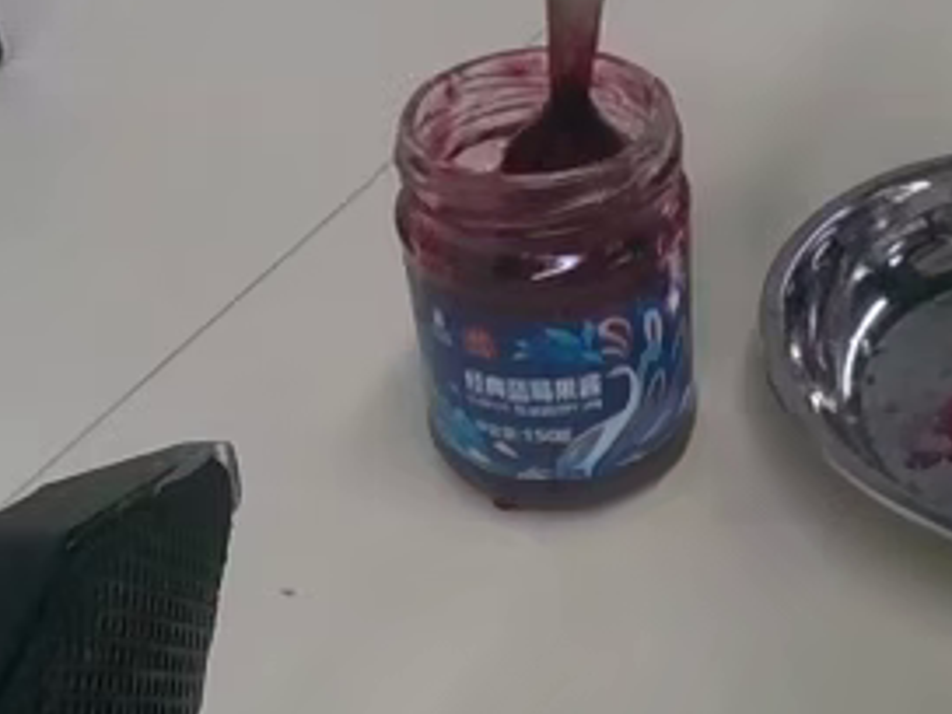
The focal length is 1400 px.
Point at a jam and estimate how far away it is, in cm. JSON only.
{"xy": [544, 201], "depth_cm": 23.4}
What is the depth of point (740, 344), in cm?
31.7
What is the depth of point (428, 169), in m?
0.239
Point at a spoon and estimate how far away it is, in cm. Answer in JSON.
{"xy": [572, 43], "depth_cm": 24.5}
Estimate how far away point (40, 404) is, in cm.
32.0
